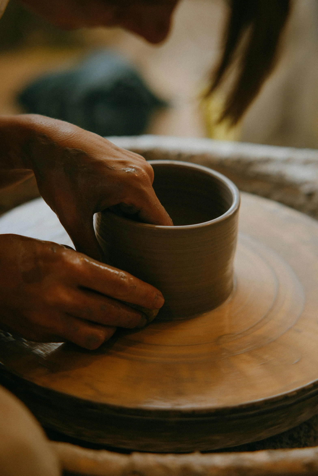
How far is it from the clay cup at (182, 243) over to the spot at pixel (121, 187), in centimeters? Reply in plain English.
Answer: Close to 6.2 centimetres.
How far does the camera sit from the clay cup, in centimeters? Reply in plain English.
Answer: Approximately 43.6 centimetres.
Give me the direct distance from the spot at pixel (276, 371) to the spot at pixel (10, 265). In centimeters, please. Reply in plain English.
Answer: I'd say 20.7 centimetres.
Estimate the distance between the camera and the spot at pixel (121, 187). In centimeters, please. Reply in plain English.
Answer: Looks like 43.4 centimetres.
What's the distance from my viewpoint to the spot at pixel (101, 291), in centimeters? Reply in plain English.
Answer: 41.8 centimetres or so.
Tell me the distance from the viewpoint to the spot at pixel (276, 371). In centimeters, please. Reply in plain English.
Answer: 42.5 centimetres.
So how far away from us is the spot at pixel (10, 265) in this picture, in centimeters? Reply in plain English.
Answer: Maybe 42.0 centimetres.
